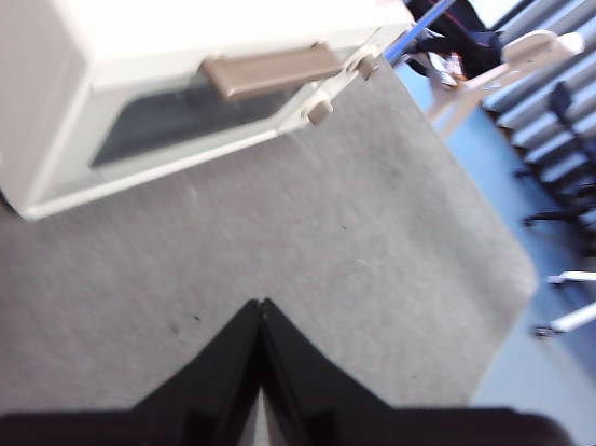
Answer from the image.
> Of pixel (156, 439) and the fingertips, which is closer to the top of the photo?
The fingertips.
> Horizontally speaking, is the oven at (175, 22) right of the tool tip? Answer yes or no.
No.
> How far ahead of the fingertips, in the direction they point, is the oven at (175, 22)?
194mm.
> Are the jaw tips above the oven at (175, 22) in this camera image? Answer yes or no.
No.
